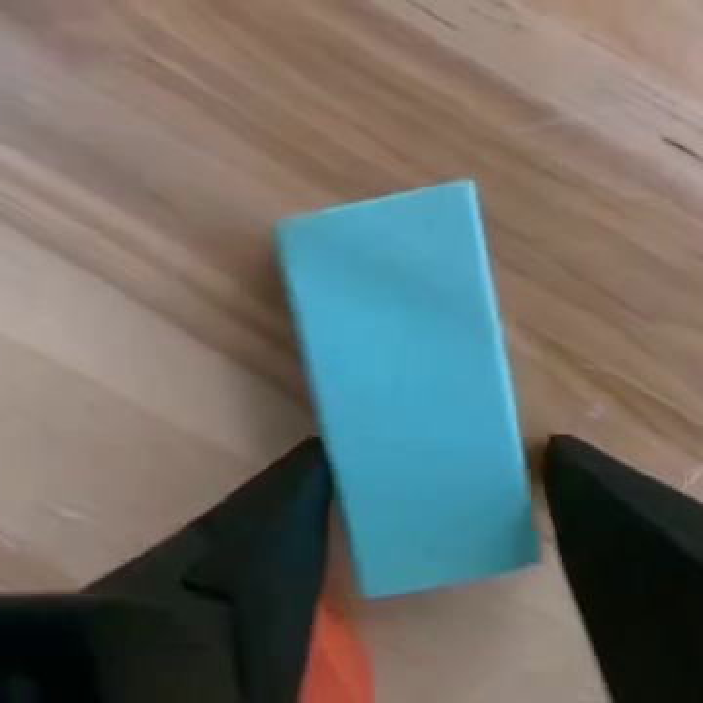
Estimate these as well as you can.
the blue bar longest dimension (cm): 6.0
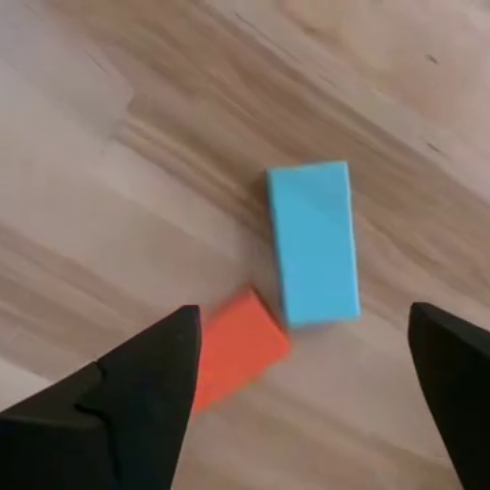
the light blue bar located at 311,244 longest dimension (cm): 6.1
